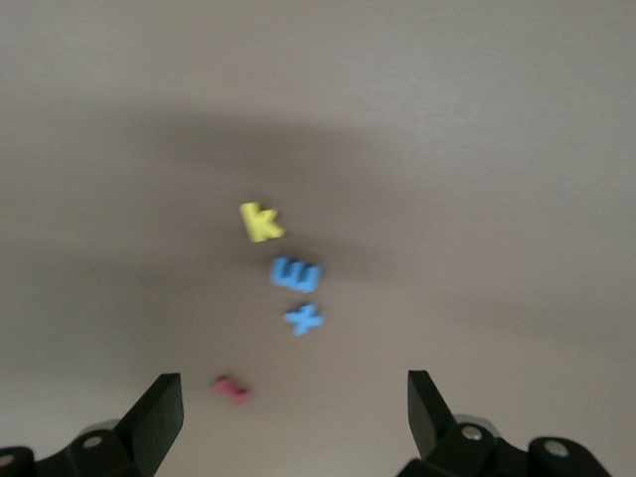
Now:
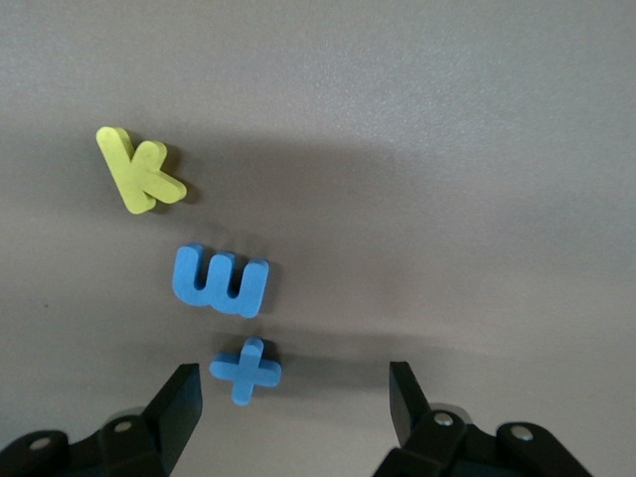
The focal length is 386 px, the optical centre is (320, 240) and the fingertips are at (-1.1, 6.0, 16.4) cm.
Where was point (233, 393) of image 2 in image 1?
[293, 330]
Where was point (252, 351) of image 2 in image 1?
[307, 308]
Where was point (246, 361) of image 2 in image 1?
[303, 314]
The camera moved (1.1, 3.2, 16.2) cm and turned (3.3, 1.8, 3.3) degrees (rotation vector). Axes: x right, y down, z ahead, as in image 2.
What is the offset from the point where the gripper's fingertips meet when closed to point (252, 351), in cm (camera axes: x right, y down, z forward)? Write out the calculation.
In image 1: (307, 308)
Lens distortion: small
Corrected for the turn = (307, 308) rotated by (-3.3, -1.8, -3.3) degrees = (299, 332)
Disparity in x = 299 − 252 = 47 px
Pixels from centre = 299 − 320 = -21 px
Depth = (focal length × move right − pixels from centre × move ahead) ÷ disparity = (386 × 1.1 − (-21) × 16.2) ÷ 47 = (424.6 − (-340.2)) ÷ 47 = 764.8 ÷ 47 = 16.3 cm
Right of the camera = (x − centre x) × depth ÷ focal length = (252 − 320) × 16.3 ÷ 386 = -2.9 cm
Down from the camera = (y − centre y) × depth ÷ focal length = (351 − 240) × 16.3 ÷ 386 = 4.7 cm
Offset = (right, down, depth) − fingertips = (-2.9, 4.7, 16.3) − (-1.1, 6.0, 16.4) = (-1.8, -1.3, -0.1) cm
Between the fingers? maybe
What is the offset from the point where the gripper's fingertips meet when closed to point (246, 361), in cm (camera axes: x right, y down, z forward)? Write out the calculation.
In image 1: (303, 314)
Lens distortion: small
Corrected for the turn = (303, 314) rotated by (-3.3, -1.8, -3.3) degrees = (296, 339)
Disparity in x = 296 − 246 = 50 px
Pixels from centre = 296 − 320 = -24 px
Depth = (focal length × move right − pixels from centre × move ahead) ÷ disparity = (386 × 1.1 − (-24) × 16.2) ÷ 50 = (424.6 − (-388.8)) ÷ 50 = 813.4 ÷ 50 = 16.3 cm
Right of the camera = (x − centre x) × depth ÷ focal length = (246 − 320) × 16.3 ÷ 386 = -3.1 cm
Down from the camera = (y − centre y) × depth ÷ focal length = (361 − 240) × 16.3 ÷ 386 = 5.1 cm
Offset = (right, down, depth) − fingertips = (-3.1, 5.1, 16.3) − (-1.1, 6.0, 16.4) = (-2.0, -0.9, -0.1) cm
Between the fingers? maybe
